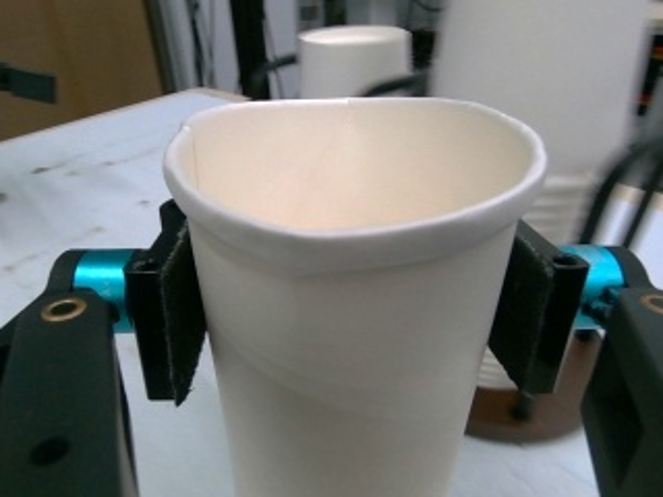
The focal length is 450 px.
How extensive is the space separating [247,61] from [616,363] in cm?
153.3

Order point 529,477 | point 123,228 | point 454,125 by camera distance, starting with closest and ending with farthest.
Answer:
point 454,125
point 529,477
point 123,228

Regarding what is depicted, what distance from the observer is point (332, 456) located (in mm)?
79

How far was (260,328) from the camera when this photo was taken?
67 millimetres

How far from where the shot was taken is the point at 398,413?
75 millimetres

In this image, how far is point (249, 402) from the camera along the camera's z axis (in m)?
0.081

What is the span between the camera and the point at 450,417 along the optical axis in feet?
0.282

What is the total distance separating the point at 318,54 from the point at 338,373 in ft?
0.583

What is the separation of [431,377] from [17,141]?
64.6 centimetres

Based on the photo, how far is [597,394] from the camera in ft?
0.255

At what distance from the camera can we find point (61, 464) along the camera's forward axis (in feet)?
0.144

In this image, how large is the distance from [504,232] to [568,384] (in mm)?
165

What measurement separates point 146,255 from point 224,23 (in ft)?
5.280

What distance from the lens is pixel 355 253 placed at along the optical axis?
5.6 centimetres

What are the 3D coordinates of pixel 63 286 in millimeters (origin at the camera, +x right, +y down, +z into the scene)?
(-48, 7, 77)

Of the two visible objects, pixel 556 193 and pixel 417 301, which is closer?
pixel 417 301

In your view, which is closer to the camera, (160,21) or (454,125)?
(454,125)

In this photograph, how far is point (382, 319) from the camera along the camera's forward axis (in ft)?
0.205

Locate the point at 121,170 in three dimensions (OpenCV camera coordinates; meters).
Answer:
(-0.218, -0.080, 0.450)

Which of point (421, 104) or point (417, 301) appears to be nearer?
point (417, 301)

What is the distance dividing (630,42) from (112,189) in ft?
1.329

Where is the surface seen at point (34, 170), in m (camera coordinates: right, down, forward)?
(-0.319, -0.084, 0.458)

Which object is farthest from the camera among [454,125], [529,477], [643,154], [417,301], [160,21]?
[160,21]
